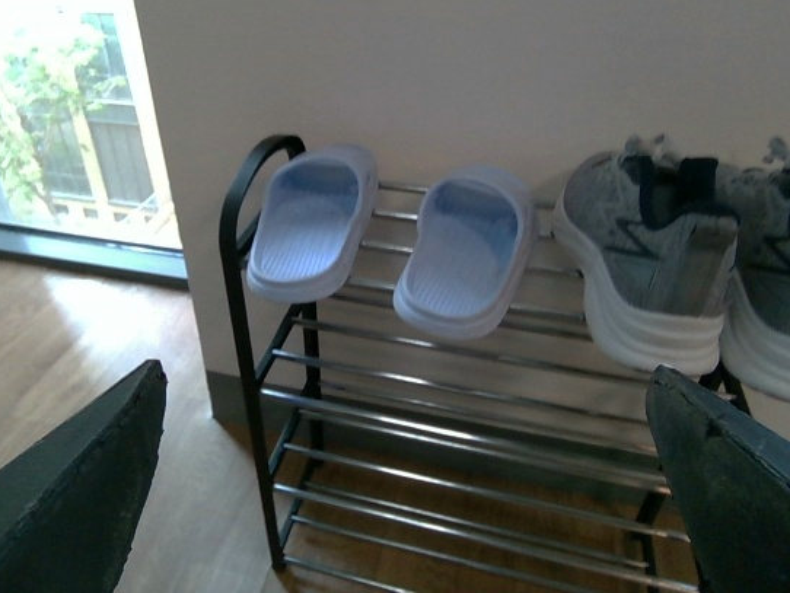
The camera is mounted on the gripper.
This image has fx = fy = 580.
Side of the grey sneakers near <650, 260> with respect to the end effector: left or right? Easy: right.
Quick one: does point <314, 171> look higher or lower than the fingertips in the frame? Point <314, 171> is higher in the frame.
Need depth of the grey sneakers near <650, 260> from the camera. It's roughly 15.0 inches from the lens.
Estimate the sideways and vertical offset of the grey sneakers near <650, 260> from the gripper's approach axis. Shift 7.2 inches to the right and 5.0 inches down.
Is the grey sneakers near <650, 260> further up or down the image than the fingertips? The grey sneakers near <650, 260> is further up in the image.
